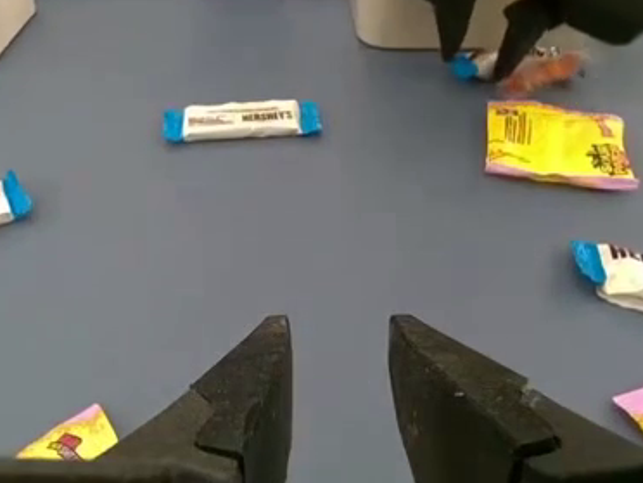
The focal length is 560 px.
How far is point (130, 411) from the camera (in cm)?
21.2
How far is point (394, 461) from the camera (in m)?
0.197
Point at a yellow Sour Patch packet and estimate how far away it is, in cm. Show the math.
Location: (555, 144)
Edges: (487, 134), (624, 154)
Apparent span = √((624 - 487)² + (154 - 134)²) = 138 px
Actual span ≈ 7.3 cm
Distance = focal length × actual span / apparent span = 560 × 7.3 / 138 = 29.6 cm
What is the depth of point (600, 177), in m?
0.295
